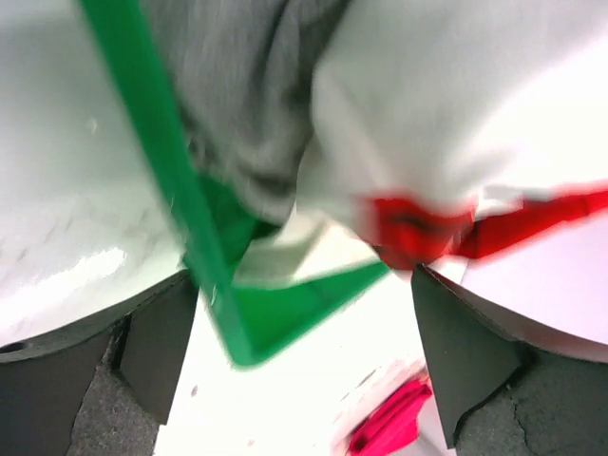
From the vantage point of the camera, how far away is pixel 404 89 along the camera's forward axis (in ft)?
0.38

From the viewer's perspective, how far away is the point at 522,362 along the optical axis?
2.85 inches

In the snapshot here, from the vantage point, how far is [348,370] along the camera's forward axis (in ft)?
1.66

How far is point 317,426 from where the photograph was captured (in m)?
0.57

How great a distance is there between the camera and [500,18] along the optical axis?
3.95 inches

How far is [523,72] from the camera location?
0.10 m

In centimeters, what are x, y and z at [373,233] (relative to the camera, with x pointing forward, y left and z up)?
(15.2, -2.6, -0.1)

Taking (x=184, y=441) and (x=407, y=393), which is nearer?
(x=184, y=441)

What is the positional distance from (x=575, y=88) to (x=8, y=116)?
0.566ft

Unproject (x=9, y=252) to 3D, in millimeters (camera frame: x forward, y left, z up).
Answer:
(143, 116, -9)

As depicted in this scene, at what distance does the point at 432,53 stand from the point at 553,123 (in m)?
0.04

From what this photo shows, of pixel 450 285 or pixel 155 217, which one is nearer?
pixel 450 285

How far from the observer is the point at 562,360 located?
0.06 m

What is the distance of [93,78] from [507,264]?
0.54 m

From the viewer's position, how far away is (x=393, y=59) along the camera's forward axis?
115mm

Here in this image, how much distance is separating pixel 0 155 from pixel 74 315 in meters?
0.09

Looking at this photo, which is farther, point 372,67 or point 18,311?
point 18,311
